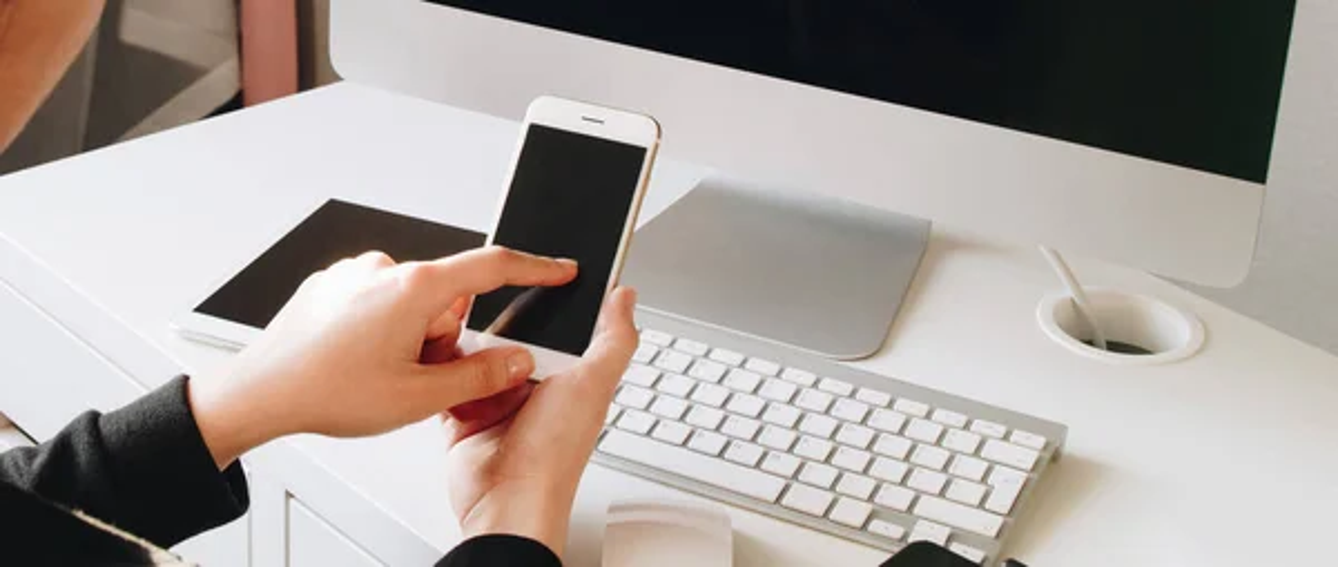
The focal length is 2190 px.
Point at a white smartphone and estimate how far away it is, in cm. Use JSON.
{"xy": [565, 222], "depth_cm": 109.5}
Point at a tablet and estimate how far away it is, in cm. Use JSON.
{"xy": [308, 257], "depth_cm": 124.1}
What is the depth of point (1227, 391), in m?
1.195
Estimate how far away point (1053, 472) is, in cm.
110.6
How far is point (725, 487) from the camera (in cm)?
106.4
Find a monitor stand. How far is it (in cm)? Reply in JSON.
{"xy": [779, 266], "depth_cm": 127.3}
